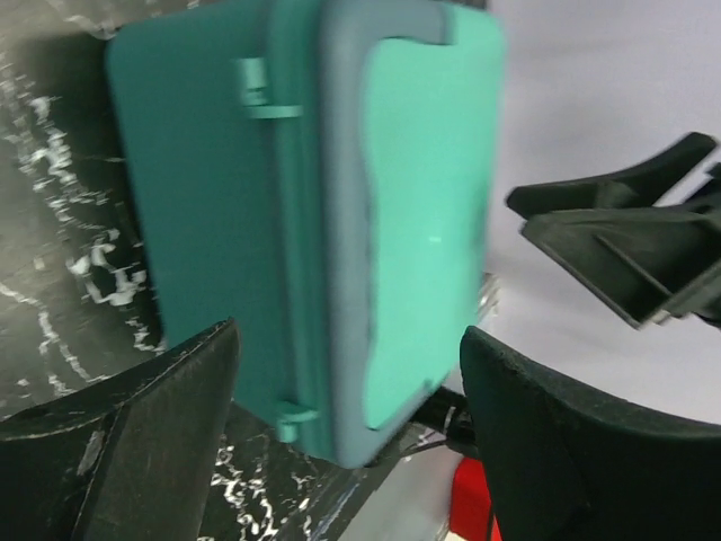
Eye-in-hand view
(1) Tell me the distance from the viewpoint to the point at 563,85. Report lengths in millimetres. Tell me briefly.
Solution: 575 millimetres or so.
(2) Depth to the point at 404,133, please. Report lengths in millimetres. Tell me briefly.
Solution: 173 millimetres or so.
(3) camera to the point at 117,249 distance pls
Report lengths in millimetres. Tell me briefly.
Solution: Maybe 248 millimetres.
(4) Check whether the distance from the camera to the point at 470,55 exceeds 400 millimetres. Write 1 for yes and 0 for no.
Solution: 0
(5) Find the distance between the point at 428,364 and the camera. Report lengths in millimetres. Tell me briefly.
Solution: Close to 250 millimetres.
